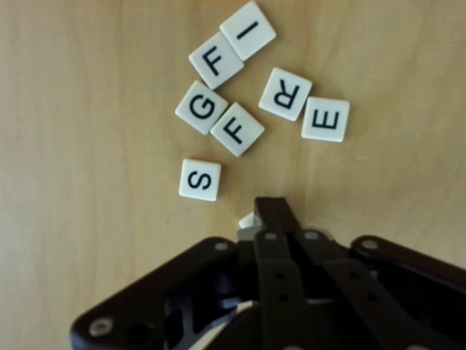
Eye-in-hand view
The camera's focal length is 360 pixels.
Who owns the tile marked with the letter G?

Can't tell from the photo

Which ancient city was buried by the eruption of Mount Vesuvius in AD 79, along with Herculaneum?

Pompeii

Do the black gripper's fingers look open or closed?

Closed, or nearly so

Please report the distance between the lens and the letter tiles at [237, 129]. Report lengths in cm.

16.6

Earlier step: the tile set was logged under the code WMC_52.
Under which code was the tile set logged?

The tile set was logged under the code WMC_52.

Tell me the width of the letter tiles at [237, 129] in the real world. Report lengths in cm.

1.9

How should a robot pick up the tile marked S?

Grip it gently by two opposite sides and lift it straight up.

